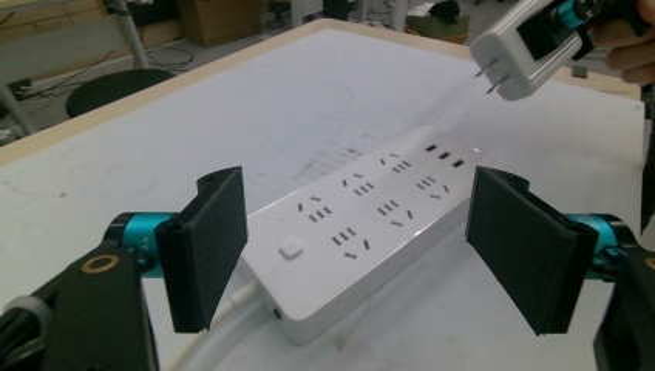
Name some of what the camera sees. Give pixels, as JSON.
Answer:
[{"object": "white cord", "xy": [244, 299]}]

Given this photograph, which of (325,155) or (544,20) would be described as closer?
(544,20)

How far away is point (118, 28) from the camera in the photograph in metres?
1.655

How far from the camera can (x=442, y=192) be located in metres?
0.252

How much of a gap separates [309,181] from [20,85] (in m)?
2.384

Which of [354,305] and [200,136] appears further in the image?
[200,136]

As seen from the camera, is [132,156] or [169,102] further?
[169,102]

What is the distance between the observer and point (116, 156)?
13.20 inches

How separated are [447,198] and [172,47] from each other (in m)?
2.818

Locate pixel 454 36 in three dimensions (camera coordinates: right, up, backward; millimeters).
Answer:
(891, 1047, -2340)

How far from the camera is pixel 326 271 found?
7.89 inches

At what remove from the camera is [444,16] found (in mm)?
2373

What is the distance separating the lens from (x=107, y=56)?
7.132ft

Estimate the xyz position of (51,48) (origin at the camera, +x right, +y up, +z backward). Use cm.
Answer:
(-123.0, 61.0, -148.2)

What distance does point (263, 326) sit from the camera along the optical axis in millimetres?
205

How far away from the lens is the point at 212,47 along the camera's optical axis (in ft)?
8.355

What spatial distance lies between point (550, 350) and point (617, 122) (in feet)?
1.076

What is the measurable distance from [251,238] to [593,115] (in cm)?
42.9
